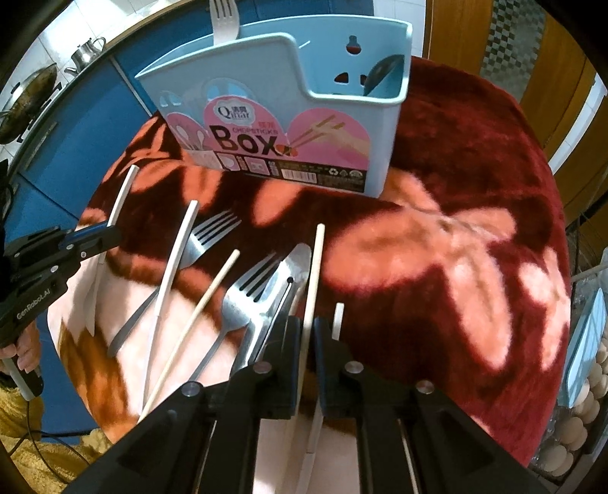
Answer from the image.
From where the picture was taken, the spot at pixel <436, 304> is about 120 millimeters away.
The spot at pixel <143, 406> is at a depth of 124 millimeters.
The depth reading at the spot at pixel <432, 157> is 162 millimeters.
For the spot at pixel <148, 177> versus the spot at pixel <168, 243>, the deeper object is the spot at pixel <148, 177>.
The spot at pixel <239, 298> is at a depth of 131 millimeters.
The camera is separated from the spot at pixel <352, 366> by 79 millimeters.
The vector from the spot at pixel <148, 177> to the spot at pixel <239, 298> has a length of 190 millimeters.
